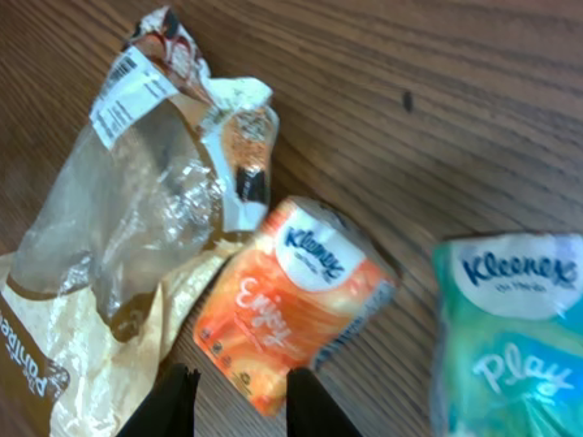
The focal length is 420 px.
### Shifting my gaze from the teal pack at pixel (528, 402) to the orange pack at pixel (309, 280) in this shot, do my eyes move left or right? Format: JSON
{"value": "left"}

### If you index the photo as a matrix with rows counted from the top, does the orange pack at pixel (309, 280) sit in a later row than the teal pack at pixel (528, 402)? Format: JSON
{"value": "no"}

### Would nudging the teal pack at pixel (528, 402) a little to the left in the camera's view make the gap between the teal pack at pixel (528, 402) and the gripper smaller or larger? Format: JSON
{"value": "smaller"}

